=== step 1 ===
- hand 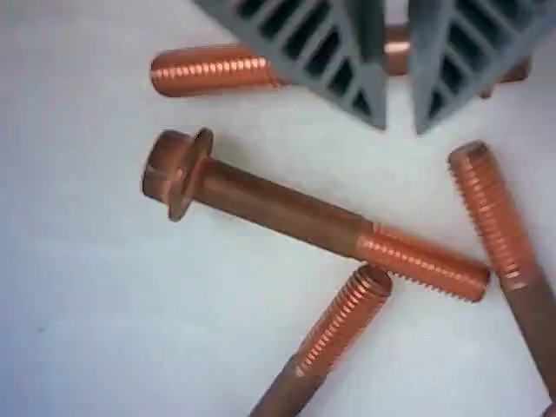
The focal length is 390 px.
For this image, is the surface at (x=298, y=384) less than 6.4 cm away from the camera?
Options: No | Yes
No

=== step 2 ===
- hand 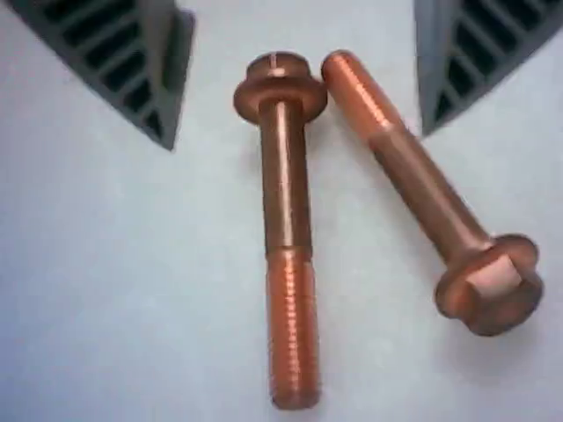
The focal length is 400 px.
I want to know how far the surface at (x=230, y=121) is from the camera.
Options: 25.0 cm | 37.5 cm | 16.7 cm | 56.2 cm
16.7 cm

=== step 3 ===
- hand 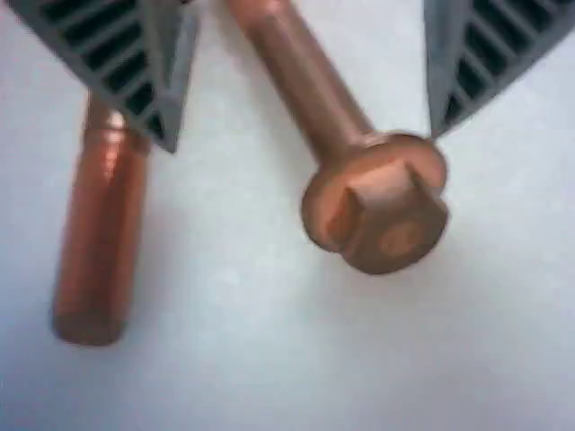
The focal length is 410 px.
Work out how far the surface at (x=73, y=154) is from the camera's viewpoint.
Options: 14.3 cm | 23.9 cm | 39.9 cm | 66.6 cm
14.3 cm

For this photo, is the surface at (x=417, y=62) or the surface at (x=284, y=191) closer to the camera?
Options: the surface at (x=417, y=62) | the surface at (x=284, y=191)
the surface at (x=417, y=62)

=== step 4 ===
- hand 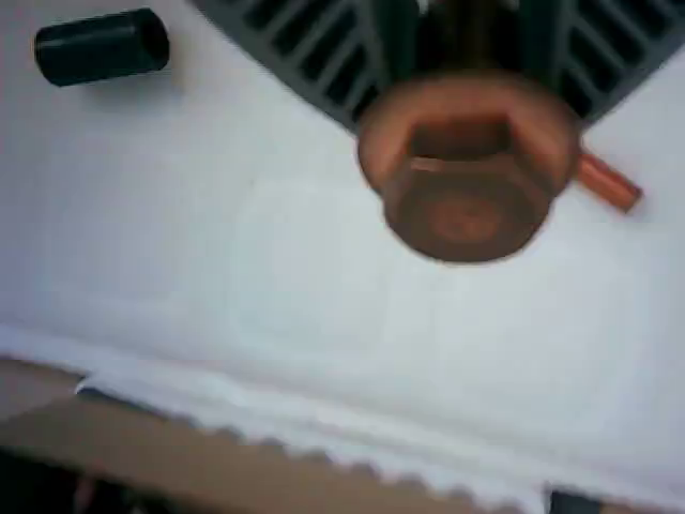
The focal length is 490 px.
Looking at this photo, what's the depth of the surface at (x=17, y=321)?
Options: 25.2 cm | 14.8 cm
25.2 cm

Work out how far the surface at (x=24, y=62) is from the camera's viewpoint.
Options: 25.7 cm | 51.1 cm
25.7 cm

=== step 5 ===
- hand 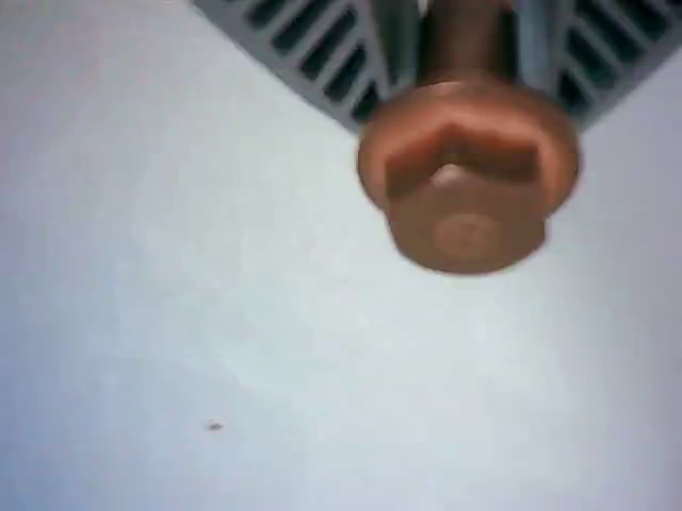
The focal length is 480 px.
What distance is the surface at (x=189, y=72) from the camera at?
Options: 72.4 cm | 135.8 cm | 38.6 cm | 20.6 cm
20.6 cm

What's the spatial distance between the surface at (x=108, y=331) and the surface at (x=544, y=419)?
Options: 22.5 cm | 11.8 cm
22.5 cm

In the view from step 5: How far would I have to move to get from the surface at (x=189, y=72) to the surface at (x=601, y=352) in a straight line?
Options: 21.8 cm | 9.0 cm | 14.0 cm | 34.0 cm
21.8 cm

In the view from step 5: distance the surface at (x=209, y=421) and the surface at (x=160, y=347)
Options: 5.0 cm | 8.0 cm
5.0 cm

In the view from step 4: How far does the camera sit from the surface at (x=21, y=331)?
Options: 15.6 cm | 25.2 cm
25.2 cm

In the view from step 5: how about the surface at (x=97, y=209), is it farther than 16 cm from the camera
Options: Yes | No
Yes

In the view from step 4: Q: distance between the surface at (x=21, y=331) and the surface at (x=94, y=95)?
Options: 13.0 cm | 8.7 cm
13.0 cm

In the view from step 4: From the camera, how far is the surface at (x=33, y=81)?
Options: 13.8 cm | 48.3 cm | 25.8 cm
25.8 cm

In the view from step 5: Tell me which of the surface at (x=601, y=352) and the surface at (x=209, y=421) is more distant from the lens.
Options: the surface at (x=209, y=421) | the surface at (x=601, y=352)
the surface at (x=209, y=421)

